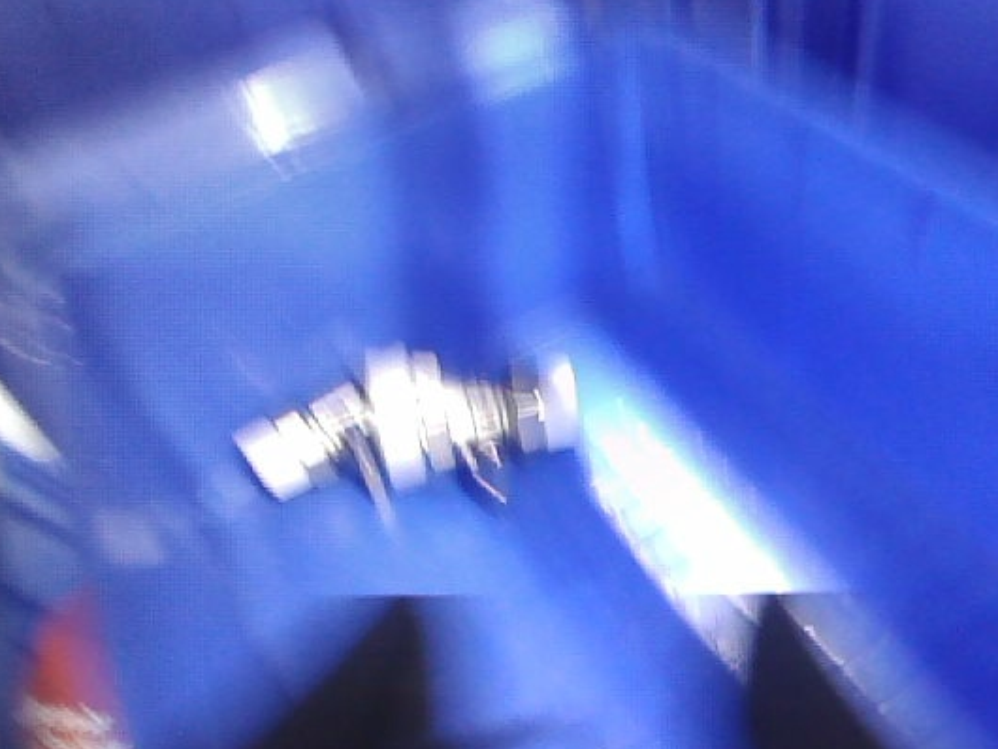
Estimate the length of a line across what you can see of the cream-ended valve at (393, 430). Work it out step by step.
Physical size ~ 17.0 cm
Opposite edges: (242, 453), (577, 404)
Size in the image = sqrt((577 - 242)**2 + (453 - 404)**2) = 339 px
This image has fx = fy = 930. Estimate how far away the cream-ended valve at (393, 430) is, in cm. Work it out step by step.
Distance from the camera = focal length * physical size / size in the image = 930 * 17.0 / 339 = 46.6 cm
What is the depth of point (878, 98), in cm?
48.7
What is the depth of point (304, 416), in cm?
47.4
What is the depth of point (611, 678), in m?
0.386
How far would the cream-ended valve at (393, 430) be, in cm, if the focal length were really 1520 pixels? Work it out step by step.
Distance from the camera = focal length * physical size / size in the image = 1520 * 17.0 / 339 = 76.2 cm
